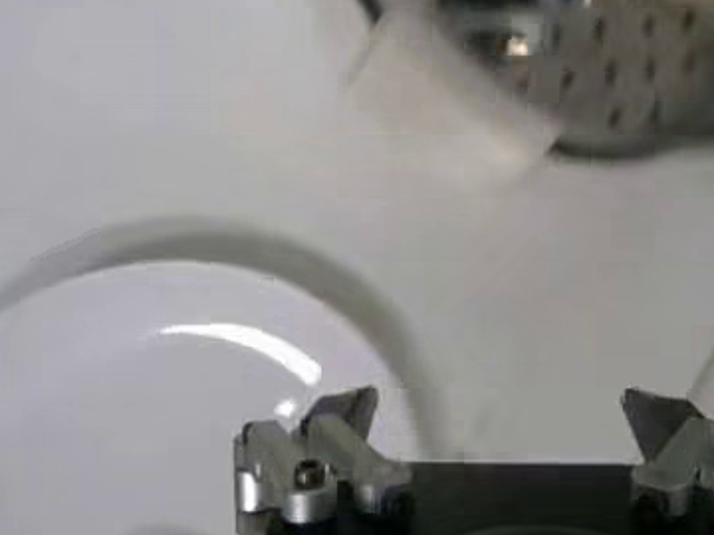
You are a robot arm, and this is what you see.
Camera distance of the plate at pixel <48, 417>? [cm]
approximately 43.7 centimetres

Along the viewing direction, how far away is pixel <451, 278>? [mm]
approximately 470 millimetres

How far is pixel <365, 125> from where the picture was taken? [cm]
approximately 45.2 centimetres

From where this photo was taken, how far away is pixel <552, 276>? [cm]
approximately 47.9 centimetres

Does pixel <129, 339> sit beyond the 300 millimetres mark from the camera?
yes

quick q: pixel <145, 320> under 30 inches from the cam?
yes

